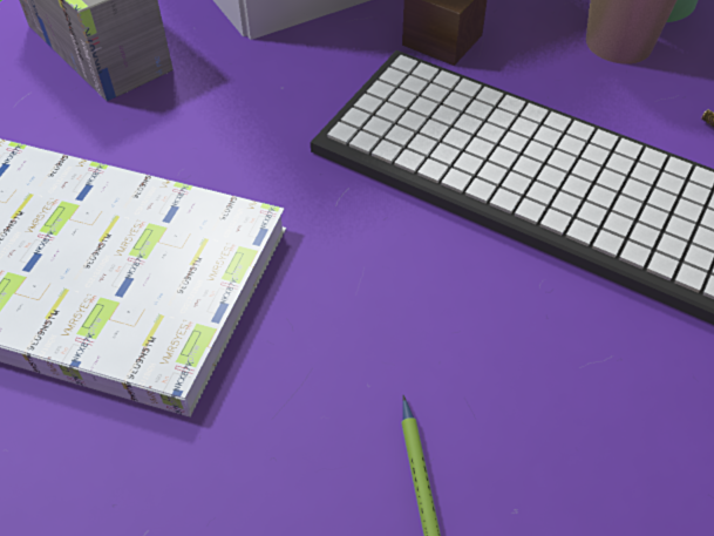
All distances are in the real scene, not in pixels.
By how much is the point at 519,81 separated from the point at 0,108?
413 mm

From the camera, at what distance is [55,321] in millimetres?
497

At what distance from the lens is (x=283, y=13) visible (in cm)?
70.2

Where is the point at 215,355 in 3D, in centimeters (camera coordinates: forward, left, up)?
(50.0, 8.6, -5.3)

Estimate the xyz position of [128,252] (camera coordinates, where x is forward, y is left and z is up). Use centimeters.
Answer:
(53.0, 14.6, 1.0)

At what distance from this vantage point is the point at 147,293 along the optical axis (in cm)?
50.9

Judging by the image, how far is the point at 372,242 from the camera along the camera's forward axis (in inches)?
22.12

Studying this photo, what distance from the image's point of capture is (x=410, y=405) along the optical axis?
48.3 centimetres

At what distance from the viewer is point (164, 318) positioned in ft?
1.633

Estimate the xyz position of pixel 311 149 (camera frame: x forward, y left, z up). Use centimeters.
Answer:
(61.2, 3.4, 8.8)

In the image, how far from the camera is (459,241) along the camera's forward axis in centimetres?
56.2

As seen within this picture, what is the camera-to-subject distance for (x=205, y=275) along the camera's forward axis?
51.8cm

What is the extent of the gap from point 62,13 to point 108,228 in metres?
0.189

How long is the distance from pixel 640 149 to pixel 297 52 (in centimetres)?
29.4

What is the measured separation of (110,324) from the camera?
495 mm

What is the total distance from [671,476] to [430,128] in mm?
298
